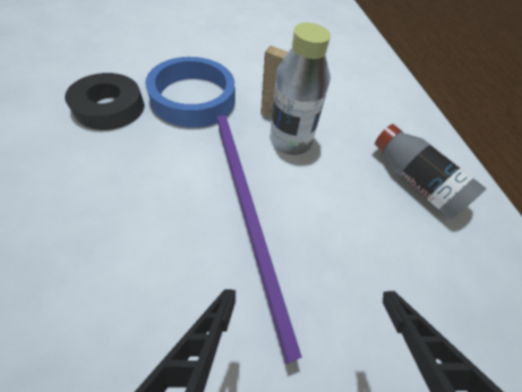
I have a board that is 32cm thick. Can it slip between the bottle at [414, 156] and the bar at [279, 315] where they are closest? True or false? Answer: False.
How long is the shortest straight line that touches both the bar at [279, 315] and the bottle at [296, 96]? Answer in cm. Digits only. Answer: 4
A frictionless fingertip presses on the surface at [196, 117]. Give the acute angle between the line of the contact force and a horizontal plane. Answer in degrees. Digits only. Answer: 0
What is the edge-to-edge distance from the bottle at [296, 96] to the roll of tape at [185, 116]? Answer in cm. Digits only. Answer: 5
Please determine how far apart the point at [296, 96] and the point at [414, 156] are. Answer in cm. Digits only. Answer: 13
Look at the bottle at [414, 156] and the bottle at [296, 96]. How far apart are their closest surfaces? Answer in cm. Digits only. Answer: 7
